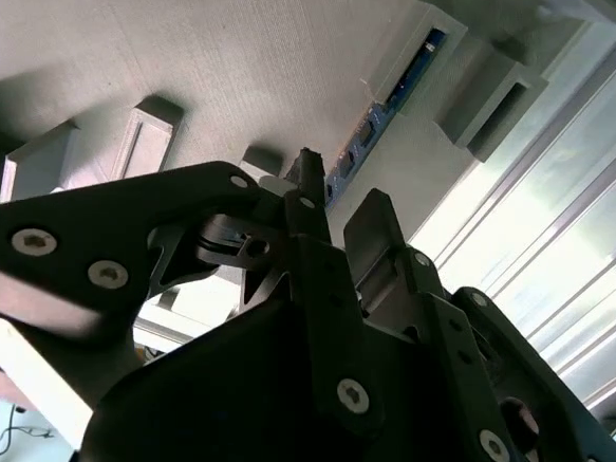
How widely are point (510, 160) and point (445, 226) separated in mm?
43

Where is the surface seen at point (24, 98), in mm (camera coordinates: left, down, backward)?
(119, -56, -174)

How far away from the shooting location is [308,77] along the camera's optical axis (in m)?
0.166

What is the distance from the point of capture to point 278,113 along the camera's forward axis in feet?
0.571

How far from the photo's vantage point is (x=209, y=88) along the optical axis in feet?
0.554

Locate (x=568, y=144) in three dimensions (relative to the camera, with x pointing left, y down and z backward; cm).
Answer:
(-11.6, -3.9, -18.3)

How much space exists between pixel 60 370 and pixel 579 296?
0.251m

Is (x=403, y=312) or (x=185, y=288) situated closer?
(x=403, y=312)

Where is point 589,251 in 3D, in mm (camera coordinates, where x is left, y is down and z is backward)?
(-145, 10, -213)

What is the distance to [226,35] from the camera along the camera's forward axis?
0.518 ft

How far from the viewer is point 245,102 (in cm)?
17.2

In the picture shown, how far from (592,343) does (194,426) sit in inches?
10.57

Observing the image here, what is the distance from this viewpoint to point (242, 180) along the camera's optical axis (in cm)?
11.7

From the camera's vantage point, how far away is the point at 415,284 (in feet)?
0.375

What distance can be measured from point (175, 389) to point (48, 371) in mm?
21

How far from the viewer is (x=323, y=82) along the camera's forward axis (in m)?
0.167

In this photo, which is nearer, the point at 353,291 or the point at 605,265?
the point at 353,291

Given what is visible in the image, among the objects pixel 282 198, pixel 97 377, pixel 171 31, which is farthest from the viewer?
pixel 171 31

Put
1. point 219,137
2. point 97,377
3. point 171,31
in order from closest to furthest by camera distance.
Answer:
1. point 97,377
2. point 171,31
3. point 219,137

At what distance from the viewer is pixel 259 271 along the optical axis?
12.0cm

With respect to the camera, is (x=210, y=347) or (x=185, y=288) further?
(x=185, y=288)

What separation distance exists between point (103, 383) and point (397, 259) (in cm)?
8.6

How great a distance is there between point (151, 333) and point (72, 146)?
12.3 cm
